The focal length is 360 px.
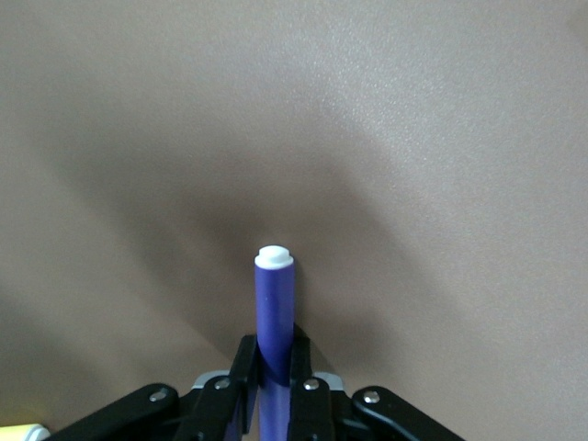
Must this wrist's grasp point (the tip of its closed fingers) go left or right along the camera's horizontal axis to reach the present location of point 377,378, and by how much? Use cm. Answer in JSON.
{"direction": "right", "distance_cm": 4.5}

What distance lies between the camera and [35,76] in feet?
0.439

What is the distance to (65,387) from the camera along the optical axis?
16.6cm

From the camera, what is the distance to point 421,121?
0.421 feet

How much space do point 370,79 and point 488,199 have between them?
63 millimetres

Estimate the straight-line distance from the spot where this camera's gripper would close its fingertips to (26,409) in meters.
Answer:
0.123

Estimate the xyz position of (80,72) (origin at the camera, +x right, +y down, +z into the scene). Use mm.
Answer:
(-81, -57, 132)

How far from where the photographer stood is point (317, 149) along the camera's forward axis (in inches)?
5.24

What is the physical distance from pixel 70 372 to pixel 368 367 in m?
0.137

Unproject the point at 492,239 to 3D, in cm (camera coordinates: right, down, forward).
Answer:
(7.6, 0.6, 13.7)

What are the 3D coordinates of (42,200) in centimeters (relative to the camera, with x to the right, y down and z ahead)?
(-10.5, -1.0, 14.5)

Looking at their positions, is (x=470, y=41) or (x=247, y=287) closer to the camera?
(x=470, y=41)

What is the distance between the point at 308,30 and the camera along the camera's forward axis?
0.124 m

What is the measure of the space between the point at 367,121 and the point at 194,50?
6.8 cm

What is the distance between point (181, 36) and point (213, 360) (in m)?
0.132

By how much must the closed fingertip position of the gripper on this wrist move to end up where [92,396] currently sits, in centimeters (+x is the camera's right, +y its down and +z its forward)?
(-8.6, 1.9, 0.2)

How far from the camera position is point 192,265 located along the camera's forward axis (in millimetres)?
147

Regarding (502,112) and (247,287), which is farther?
(247,287)

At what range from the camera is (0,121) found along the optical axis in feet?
0.455

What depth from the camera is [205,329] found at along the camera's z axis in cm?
15.4

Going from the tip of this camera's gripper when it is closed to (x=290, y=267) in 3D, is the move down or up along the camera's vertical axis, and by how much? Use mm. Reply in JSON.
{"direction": "up", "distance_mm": 45}

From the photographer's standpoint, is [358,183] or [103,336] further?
[103,336]

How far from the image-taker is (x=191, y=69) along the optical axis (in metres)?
0.129

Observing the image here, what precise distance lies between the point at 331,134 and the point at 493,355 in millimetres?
113

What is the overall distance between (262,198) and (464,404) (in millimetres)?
125
